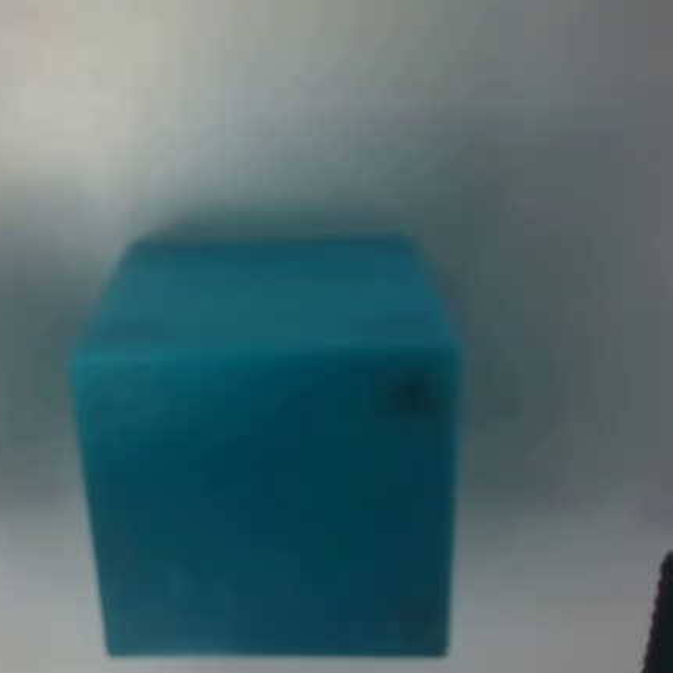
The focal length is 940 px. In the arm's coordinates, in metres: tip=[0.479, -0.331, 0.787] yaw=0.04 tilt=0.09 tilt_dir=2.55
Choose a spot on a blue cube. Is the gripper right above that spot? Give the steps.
Blue cube: pixel (265, 451)
Going straight down, the gripper lands at: (248, 609)
Offset right in the picture ≈ 0.001 m
Offset up in the picture ≈ 0.028 m
Picture right, in the arm's axes = (cos(yaw), sin(yaw)) = (cos(0.04), sin(0.04)) = (0.999, 0.040)
Picture up, in the arm's axes = (-sin(yaw), cos(yaw)) = (-0.040, 0.999)
Move = offset right × picture right + offset up × picture up = 0.001 × (0.999, 0.040) + 0.028 × (-0.040, 0.999) = (0.000, 0.028) m
New position = tip + move = (0.479, -0.331) + (0.000, 0.028) = (0.479, -0.303) m
Distance to move = √(0.000² + 0.028²) = 0.028 m
Lined up (within 0.02 m)? 0.028 ≥ 0.02, so no
